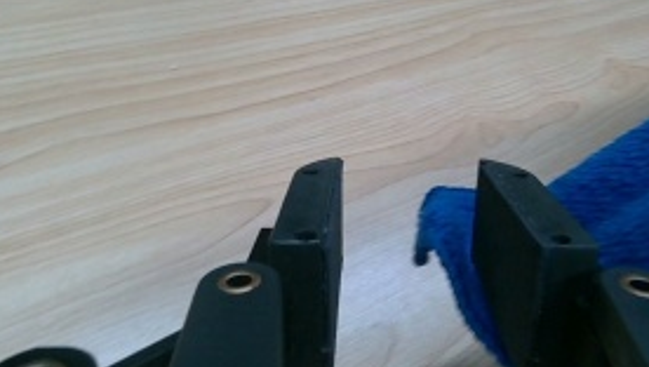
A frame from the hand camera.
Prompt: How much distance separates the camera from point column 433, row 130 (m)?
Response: Roughly 0.226 m.

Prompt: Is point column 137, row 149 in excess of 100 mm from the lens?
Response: Yep.

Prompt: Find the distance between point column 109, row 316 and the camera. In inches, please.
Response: Roughly 6.5 in.

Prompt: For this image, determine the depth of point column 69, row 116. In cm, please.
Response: Roughly 20.8 cm.

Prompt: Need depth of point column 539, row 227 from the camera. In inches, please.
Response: Roughly 3.0 in.

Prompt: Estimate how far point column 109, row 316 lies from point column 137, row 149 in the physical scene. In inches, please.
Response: Roughly 2.6 in.

